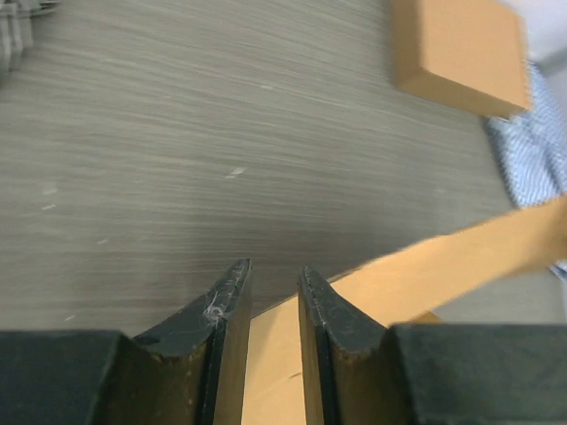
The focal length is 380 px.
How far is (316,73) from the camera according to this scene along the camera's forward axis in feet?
1.708

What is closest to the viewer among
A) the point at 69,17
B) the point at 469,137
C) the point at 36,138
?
the point at 36,138

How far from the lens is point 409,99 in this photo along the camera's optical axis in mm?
603

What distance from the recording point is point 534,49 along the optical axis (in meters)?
0.818

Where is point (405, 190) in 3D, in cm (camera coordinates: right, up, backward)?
(17.9, 3.3, -56.4)

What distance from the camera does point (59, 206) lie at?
1.129 feet

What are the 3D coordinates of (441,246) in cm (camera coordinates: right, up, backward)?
(9.7, -2.1, -23.5)

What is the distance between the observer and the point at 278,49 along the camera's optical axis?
49.6 centimetres

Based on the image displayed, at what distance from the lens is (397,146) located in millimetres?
572

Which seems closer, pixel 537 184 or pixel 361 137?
pixel 361 137

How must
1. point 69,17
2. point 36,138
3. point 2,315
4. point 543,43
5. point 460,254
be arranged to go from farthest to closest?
1. point 543,43
2. point 69,17
3. point 36,138
4. point 2,315
5. point 460,254

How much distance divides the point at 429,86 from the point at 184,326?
59.4cm

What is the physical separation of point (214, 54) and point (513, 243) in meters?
0.367

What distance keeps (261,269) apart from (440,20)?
0.459 metres

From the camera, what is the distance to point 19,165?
33.5 cm

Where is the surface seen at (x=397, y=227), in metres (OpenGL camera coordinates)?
(0.161, -0.021, -0.544)

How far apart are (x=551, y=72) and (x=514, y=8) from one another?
0.227m

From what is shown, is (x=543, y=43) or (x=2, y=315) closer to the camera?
(x=2, y=315)

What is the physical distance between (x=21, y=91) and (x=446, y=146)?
1.906 ft

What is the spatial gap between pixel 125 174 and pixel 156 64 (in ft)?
0.423

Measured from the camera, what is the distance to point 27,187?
33.4 cm

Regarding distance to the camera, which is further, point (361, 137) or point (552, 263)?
point (361, 137)

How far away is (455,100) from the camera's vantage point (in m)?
0.626
